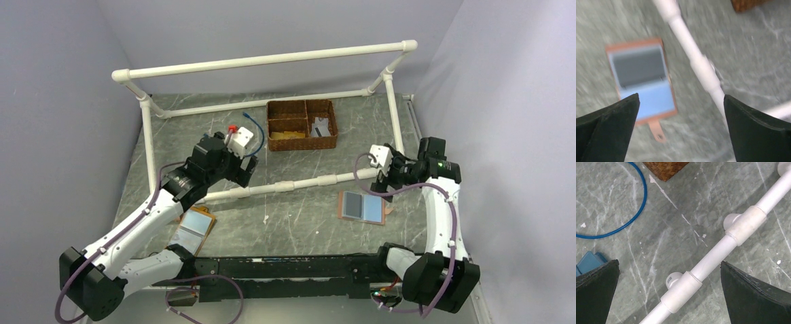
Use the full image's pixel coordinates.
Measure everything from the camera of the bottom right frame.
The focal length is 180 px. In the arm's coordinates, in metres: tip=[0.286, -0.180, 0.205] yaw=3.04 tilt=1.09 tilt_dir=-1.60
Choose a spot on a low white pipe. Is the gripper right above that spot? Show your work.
Low white pipe: pixel (682, 292)
Going straight down, the gripper lands at: (682, 271)
Gap right in the picture ≈ -0.001 m
Gap up in the picture ≈ -0.031 m
Picture right, in the arm's axes = (cos(yaw), sin(yaw)) = (cos(3.04), sin(3.04)) = (-0.995, 0.101)
Picture up, in the arm's axes = (-sin(yaw), cos(yaw)) = (-0.101, -0.995)
Move = gap right × picture right + gap up × picture up = -0.001 × (-0.995, 0.101) + (-0.031) × (-0.101, -0.995) = (0.004, 0.031) m
New position = tip + move = (0.286, -0.180) + (0.004, 0.031) = (0.290, -0.149) m
Distance to move = √(0.004² + 0.031²) = 0.031 m
Lined up (within 0.02 m)? 0.031 ≥ 0.02, so no
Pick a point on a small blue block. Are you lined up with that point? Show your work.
Small blue block: pixel (586, 263)
Going straight down, the gripper lands at: (682, 271)
Gap right in the picture ≈ -0.185 m
Gap up in the picture ≈ 0.015 m
Picture right, in the arm's axes = (cos(yaw), sin(yaw)) = (cos(3.04), sin(3.04)) = (-0.995, 0.101)
Picture up, in the arm's axes = (-sin(yaw), cos(yaw)) = (-0.101, -0.995)
Move = gap right × picture right + gap up × picture up = -0.185 × (-0.995, 0.101) + 0.015 × (-0.101, -0.995) = (0.183, -0.034) m
New position = tip + move = (0.286, -0.180) + (0.183, -0.034) = (0.469, -0.214) m
Distance to move = √(0.183² + (-0.034)²) = 0.186 m
Lined up (within 0.02 m)? 0.186 ≥ 0.02, so no
